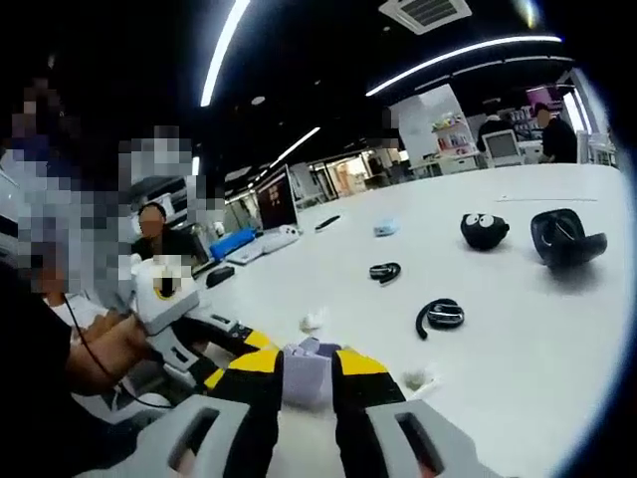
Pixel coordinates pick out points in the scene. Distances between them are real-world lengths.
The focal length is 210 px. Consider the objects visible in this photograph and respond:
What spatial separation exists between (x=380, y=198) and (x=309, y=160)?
4.945 m

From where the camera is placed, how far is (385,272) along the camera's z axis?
0.818 feet

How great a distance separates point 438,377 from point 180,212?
7.306ft

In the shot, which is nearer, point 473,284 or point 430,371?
point 430,371

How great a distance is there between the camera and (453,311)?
13.5 cm

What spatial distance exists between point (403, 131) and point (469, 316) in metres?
5.449

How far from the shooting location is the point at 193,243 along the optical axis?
1.201 m

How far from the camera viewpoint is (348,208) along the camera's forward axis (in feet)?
2.922

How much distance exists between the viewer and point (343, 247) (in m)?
0.430

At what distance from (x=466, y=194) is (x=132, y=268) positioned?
0.670m

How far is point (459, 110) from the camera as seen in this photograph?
89.45 inches

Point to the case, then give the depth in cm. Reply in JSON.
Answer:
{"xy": [304, 377], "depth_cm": 12.0}

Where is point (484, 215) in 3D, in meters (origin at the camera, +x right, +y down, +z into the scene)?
(0.222, -0.047, 0.198)

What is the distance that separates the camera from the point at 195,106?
80.36 inches

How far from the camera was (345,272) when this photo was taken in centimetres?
31.6

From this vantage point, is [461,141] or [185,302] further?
[461,141]

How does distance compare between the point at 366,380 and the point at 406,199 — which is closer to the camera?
the point at 366,380

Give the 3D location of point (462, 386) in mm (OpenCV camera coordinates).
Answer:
(93, 83, 83)
